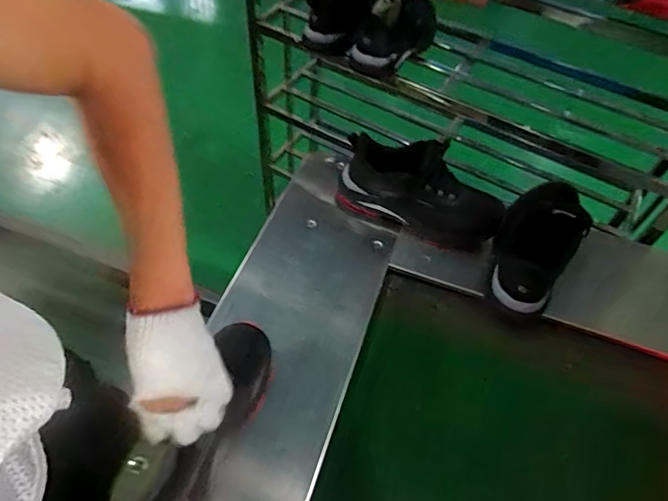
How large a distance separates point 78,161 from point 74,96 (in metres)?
1.682

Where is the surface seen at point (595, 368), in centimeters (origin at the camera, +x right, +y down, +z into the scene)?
(41.2, 18.6, 71.9)

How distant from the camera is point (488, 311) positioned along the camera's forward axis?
774mm

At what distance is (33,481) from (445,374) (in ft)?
1.787

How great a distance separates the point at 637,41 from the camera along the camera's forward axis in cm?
71.7

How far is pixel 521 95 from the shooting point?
0.929 m

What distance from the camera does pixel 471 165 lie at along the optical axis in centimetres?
115.6

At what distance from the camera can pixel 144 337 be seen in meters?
0.430

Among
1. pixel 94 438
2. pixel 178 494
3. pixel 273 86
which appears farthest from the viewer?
pixel 273 86

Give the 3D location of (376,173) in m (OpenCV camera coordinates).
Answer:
(0.076, -0.136, 0.807)

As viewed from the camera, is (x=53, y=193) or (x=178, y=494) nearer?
(x=178, y=494)

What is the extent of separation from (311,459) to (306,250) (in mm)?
349

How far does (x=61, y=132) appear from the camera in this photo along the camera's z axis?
1.829 m

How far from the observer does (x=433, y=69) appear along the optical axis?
3.235 feet

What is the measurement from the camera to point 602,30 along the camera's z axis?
0.752 metres

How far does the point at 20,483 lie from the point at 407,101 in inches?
45.97

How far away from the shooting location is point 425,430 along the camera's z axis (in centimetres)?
67.9

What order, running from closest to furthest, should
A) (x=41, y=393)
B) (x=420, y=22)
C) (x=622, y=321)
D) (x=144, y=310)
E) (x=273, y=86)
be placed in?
(x=41, y=393) < (x=144, y=310) < (x=622, y=321) < (x=420, y=22) < (x=273, y=86)

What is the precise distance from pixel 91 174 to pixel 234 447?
1559mm

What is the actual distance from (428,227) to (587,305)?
342 mm

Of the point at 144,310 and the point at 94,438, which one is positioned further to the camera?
the point at 94,438

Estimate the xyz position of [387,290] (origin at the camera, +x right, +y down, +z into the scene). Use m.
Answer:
(0.091, 0.069, 0.785)

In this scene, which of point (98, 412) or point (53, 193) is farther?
point (53, 193)
